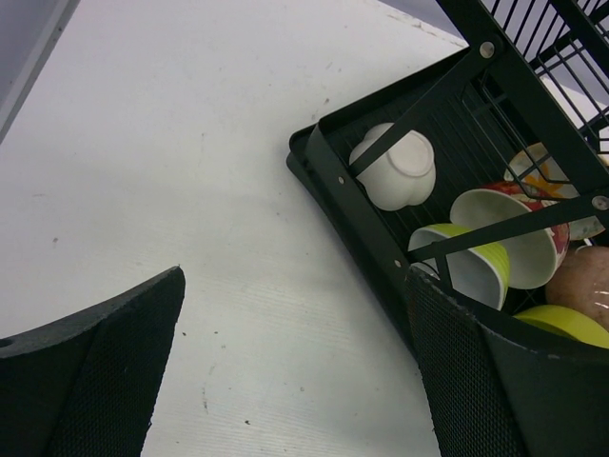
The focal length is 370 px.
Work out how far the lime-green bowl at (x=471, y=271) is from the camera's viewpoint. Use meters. 0.353
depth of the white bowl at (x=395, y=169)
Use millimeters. 365
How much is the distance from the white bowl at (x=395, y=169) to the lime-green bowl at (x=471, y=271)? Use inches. 4.8
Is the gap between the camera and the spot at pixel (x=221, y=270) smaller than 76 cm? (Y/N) Y.
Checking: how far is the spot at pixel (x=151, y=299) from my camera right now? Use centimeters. 11.9
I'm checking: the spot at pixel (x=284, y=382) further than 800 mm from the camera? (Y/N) N.
